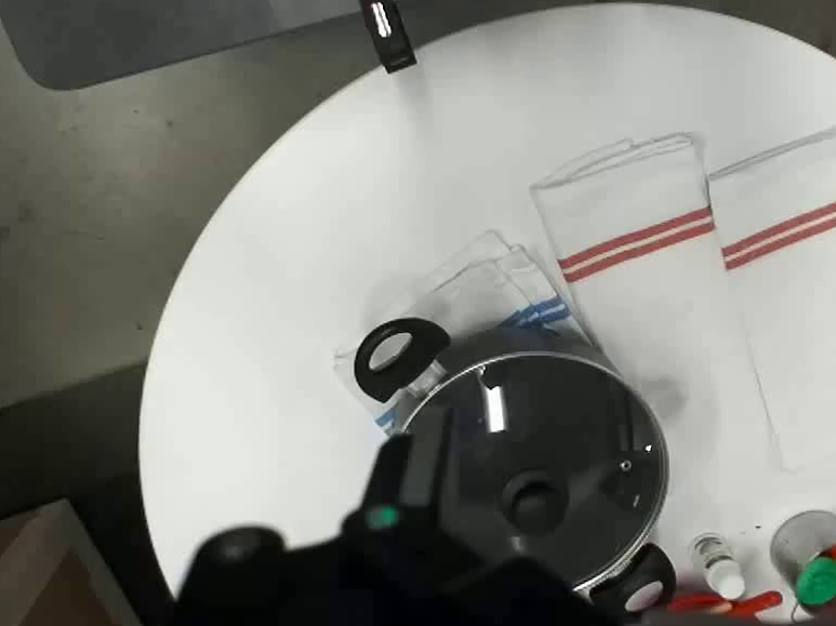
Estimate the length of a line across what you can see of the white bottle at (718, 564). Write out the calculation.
Actual size ≈ 7.4 cm
Endpoints: (703, 534), (735, 598)
Size in pixels = √((735 − 703)² + (598 − 534)²) = 72 px
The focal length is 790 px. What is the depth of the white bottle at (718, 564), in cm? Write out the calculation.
Distance from the camera = focal length × actual size ÷ size in pixels = 790 × 7.4 ÷ 72 = 81.2 cm
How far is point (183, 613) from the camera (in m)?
0.095
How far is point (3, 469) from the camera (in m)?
1.512
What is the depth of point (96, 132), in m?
1.347
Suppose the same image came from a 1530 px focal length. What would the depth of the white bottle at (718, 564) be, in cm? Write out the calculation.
Distance from the camera = focal length × actual size ÷ size in pixels = 1530 × 7.4 ÷ 72 = 157.2 cm
